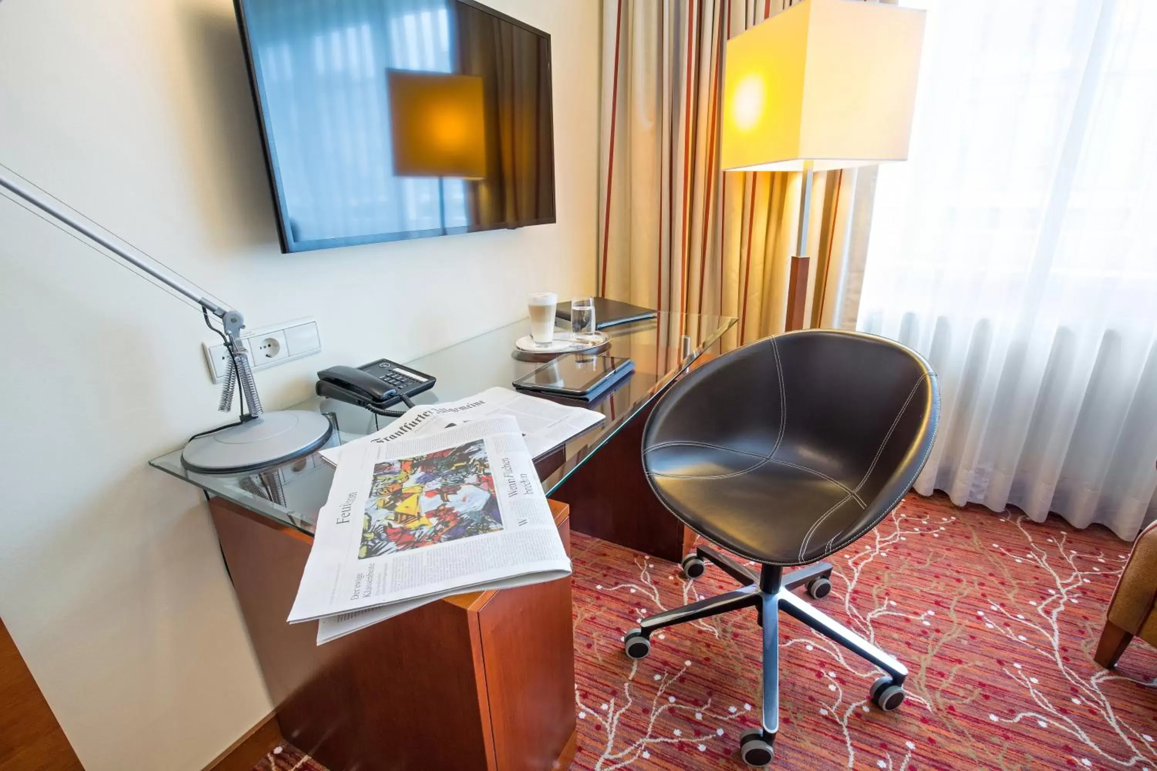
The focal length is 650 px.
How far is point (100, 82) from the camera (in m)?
1.00
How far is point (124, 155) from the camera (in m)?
1.03
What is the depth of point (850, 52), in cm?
144.7
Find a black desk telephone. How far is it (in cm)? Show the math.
Location: (374, 385)
Edge pixels: (316, 385), (433, 386)
Span in pixels = √((433 - 316)² + (386 - 385)²) = 117 px
Physical span ≈ 23.0 cm
Distance from the camera = focal length × physical span / span in pixels = 650 × 23.0 / 117 = 127.8 cm
